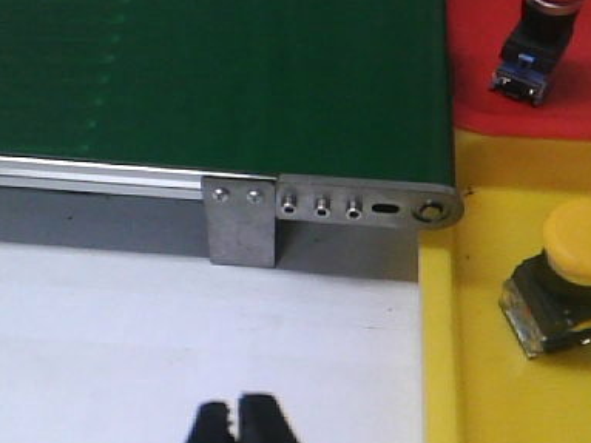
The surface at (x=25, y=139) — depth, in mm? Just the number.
341

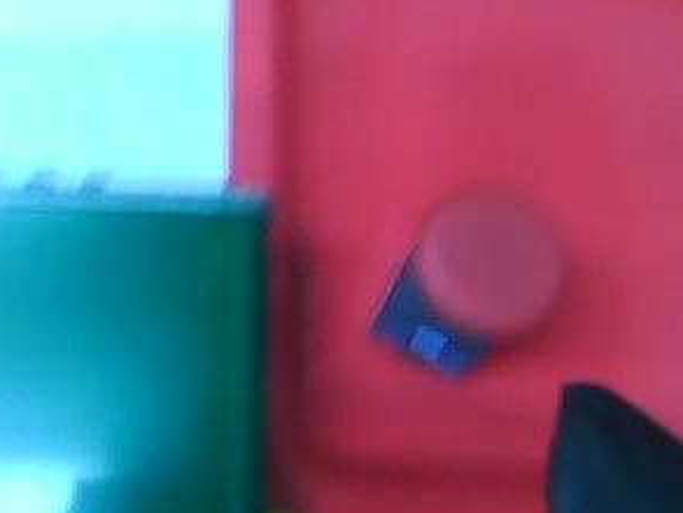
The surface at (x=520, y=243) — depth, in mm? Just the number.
286

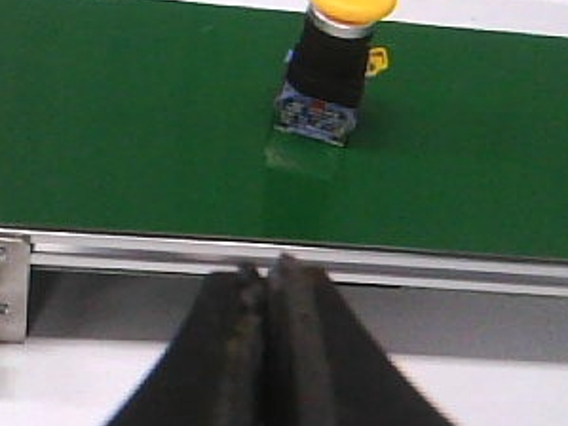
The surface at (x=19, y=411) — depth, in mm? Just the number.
375

